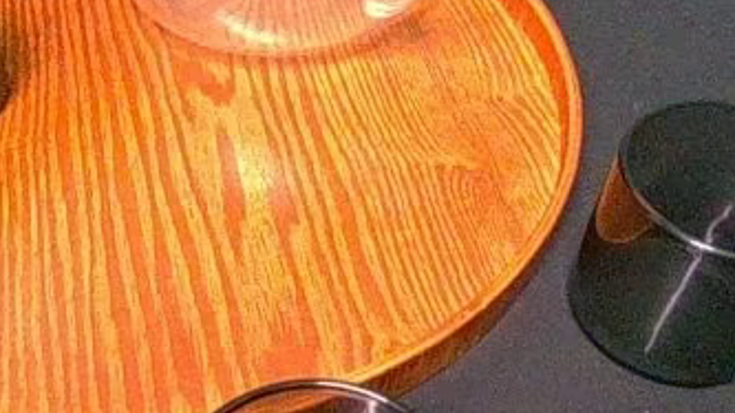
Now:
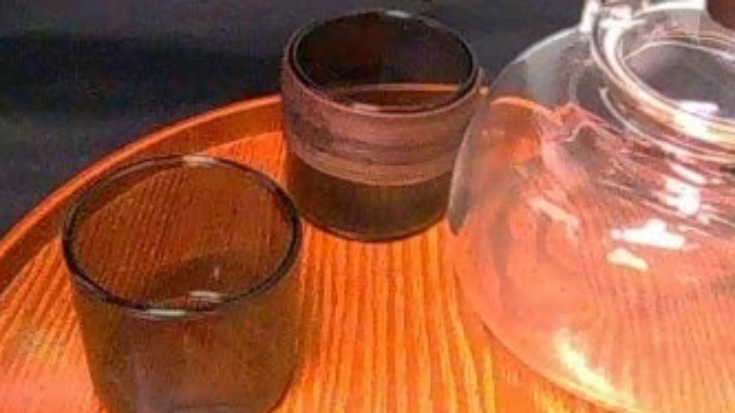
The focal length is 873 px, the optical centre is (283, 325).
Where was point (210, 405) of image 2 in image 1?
out of view
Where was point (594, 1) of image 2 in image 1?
out of view
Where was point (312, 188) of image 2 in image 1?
out of view
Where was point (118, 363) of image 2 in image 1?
out of view
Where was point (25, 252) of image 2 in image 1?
out of view
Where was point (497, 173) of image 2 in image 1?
out of view
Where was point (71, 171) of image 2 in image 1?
out of view
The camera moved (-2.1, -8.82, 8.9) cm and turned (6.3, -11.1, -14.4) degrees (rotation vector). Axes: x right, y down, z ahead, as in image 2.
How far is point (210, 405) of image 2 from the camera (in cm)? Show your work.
In image 1: out of view, so can't triangulate
Estimated depth ≈ 25.3 cm
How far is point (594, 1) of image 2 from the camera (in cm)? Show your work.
In image 1: out of view, so can't triangulate
Estimated depth ≈ 27.5 cm
